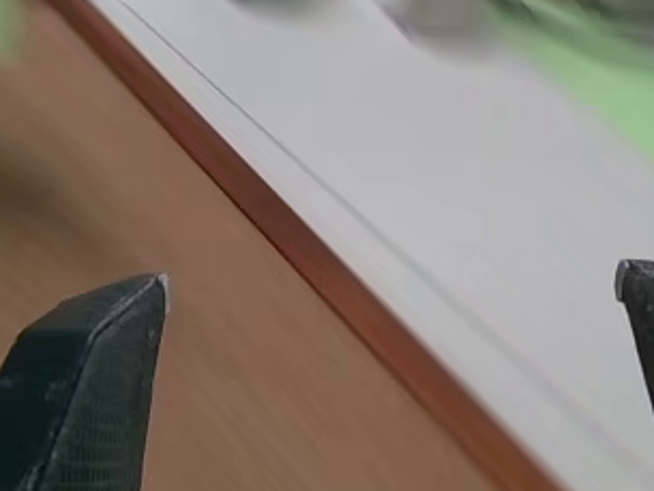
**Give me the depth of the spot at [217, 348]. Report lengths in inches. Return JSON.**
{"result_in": 10.5}

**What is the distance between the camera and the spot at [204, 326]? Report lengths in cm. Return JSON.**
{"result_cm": 27.2}

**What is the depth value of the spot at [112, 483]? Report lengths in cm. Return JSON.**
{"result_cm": 8.1}

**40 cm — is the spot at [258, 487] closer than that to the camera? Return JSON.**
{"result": true}

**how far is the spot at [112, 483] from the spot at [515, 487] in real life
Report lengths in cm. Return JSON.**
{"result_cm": 19.9}

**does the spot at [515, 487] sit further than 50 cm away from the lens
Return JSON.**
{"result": false}

